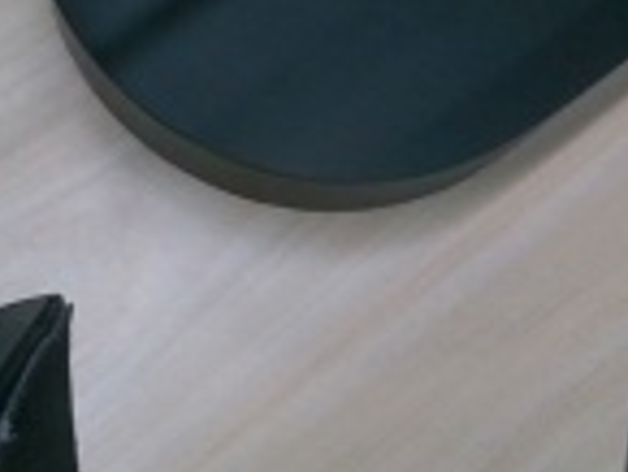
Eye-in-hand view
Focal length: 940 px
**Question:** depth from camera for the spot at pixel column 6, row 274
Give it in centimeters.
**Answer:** About 23.0 cm

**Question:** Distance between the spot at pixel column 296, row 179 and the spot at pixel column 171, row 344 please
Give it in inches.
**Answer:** About 2.1 in

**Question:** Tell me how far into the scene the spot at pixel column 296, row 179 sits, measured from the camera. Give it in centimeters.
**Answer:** About 21.8 cm

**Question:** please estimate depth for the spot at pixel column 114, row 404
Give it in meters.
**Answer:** About 0.227 m

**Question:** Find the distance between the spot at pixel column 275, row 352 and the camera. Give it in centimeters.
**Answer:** About 23.5 cm

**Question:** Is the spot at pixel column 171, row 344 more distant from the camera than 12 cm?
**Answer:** Yes

